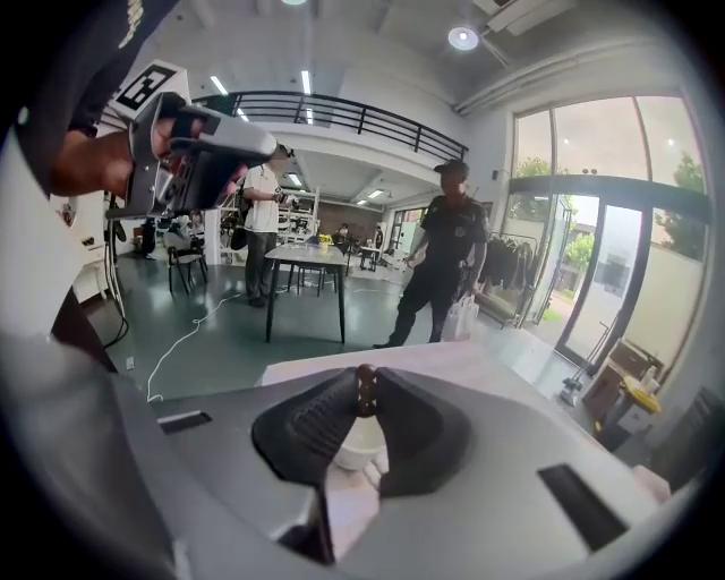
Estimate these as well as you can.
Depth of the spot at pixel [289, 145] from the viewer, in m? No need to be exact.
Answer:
I'd say 2.49 m.
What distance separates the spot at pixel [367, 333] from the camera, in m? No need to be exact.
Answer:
Depth: 1.86 m.
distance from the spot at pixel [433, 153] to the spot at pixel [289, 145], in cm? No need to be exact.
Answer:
That's roughly 320 cm.
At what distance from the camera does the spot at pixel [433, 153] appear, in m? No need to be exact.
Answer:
Roughly 3.33 m.
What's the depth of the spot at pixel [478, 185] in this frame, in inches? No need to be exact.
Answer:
Looks like 125 in.
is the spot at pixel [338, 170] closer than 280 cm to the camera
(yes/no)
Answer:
No.
